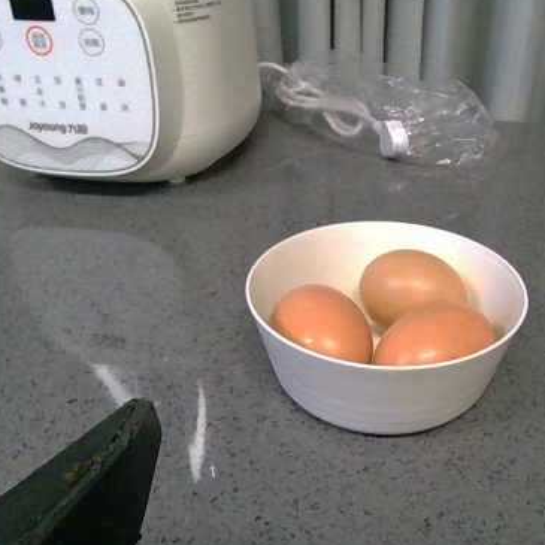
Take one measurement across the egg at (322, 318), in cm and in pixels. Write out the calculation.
Real size ~ 4.3 cm
Edges: (278, 300), (372, 340)
Size in pixels = sqrt((372 - 278)**2 + (340 - 300)**2) = 102 px
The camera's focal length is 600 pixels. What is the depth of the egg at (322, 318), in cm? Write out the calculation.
Depth = focal length * real size / size in pixels = 600 * 4.3 / 102 = 25.3 cm
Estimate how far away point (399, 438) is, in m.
0.237
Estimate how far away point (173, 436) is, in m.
0.236
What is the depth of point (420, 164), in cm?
52.1
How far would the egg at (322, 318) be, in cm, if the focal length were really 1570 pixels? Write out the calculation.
Depth = focal length * real size / size in pixels = 1570 * 4.3 / 102 = 66.2 cm
